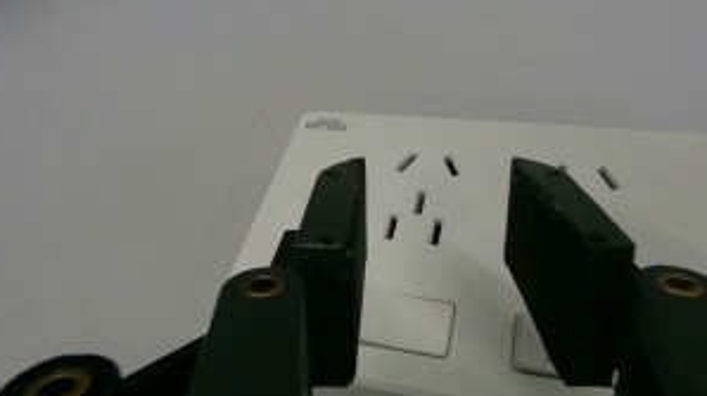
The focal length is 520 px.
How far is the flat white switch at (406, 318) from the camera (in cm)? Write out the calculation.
True size ~ 1.2 cm
Edges: (401, 349), (410, 298)
Size in the image = sqrt((410 - 401)**2 + (349 - 298)**2) = 52 px
Depth = focal length * true size / size in the image = 520 * 1.2 / 52 = 12.0 cm
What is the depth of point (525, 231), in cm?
9.3
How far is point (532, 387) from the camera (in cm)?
11.2
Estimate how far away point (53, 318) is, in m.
0.170
